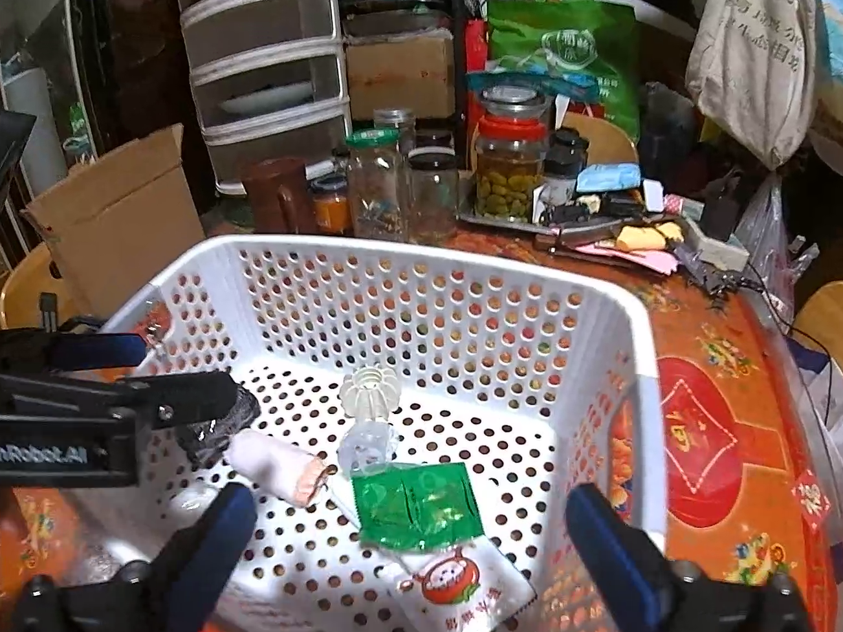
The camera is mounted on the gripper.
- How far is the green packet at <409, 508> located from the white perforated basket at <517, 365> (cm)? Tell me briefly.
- It's about 11.7 cm.
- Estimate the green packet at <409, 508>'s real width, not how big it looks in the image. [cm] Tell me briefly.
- Something like 6.6 cm.
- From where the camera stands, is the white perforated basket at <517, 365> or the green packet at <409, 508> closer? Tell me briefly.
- I'd say the green packet.
